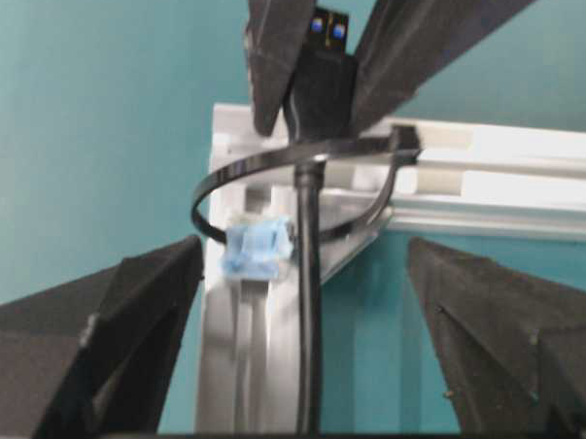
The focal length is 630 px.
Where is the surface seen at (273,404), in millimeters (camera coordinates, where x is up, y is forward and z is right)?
(-49, 167, -5)

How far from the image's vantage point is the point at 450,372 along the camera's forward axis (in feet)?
0.437

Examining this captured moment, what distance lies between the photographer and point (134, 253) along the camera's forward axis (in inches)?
8.17

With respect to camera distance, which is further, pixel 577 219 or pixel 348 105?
pixel 577 219

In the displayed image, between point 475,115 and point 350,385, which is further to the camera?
point 475,115

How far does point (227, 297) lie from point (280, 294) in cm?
1.5

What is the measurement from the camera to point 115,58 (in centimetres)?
23.3

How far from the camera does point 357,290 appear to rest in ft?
0.689

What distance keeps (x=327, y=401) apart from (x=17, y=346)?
0.131 metres

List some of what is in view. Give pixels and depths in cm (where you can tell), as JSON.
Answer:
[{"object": "wire", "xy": [308, 308]}, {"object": "plug", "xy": [323, 75], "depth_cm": 13.7}]

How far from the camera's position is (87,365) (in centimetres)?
8.1

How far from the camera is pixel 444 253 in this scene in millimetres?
136

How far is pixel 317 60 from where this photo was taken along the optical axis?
13.7 centimetres

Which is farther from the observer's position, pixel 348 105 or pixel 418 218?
pixel 418 218

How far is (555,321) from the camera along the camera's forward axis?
3.50 inches

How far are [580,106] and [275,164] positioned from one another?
17.3cm

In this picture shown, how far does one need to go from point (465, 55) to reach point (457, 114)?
0.094ft

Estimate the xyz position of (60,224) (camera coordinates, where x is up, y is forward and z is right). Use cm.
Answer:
(-0.2, 20.6, -7.6)
